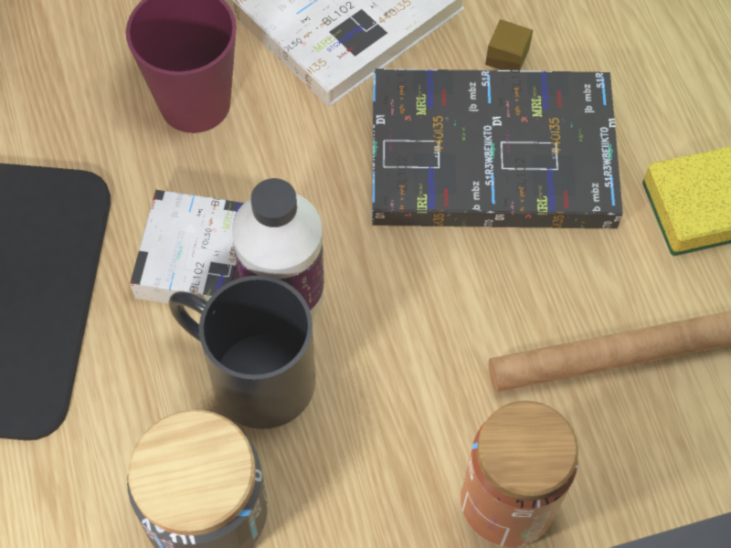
**What's the distance to the box at 185,247 from the camera position?
A: 1486 millimetres
B: 955 millimetres**
B

**What's the depth of the bottle at 280,239 in this frame?
A: 857 millimetres
B: 420 millimetres**
A

**Tell me the distance from the camera to the spot at 246,275.
A: 1293 millimetres
B: 897 millimetres**
B

**Please determine whether the spot at 163,456 is closer to the camera than the cup at 185,48.
A: Yes
B: No**
A

**Tell which is farther away: the cube at 508,47 or the spot at 520,426.
A: the spot at 520,426
B: the cube at 508,47**
B

**What's the camera depth reading for the spot at 650,113?
A: 1044 millimetres
B: 638 millimetres
C: 2802 millimetres
D: 1711 millimetres**
A

**Less than 2000 millimetres between the lens and the spot at 387,288?
A: No
B: Yes**
B

**Check whether the distance from the camera to the spot at 204,415 exceeds 1000 millimetres.
A: No
B: Yes**
A

